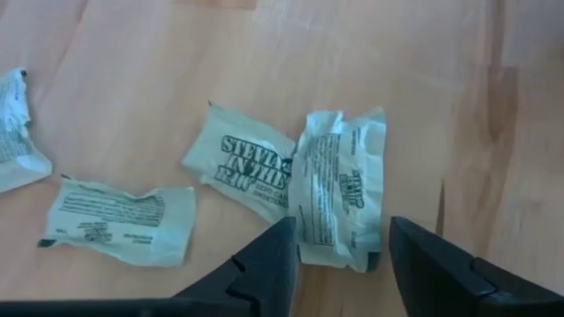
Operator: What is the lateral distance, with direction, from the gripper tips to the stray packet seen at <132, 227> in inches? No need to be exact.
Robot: left: 3
